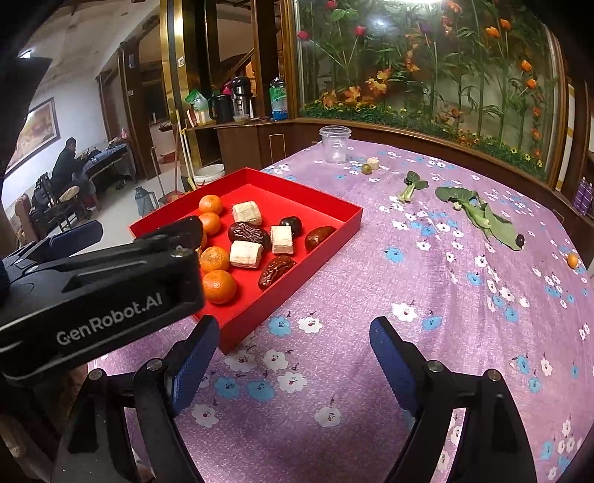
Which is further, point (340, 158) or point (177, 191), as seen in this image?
point (177, 191)

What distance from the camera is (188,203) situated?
328mm

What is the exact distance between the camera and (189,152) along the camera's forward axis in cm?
186.6

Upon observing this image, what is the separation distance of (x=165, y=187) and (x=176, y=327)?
2936 mm

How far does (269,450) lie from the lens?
113mm

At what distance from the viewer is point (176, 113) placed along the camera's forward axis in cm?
156.9

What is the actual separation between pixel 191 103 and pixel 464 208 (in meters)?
2.06

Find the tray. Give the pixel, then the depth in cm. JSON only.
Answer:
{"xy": [334, 237], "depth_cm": 24.6}

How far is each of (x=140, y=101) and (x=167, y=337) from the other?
12.859 ft

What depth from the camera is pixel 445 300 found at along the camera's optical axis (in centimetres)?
19.7

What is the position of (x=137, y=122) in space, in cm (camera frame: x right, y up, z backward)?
(-237.9, 203.6, -242.0)

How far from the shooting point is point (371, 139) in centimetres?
117.8

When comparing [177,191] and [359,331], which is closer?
[359,331]

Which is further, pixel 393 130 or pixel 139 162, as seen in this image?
pixel 139 162

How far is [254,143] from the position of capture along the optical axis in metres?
1.43

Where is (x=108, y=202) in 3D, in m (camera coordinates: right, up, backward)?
(-2.813, 0.815, -2.543)

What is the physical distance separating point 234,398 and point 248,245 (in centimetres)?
15.2

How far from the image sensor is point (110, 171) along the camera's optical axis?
2655 millimetres
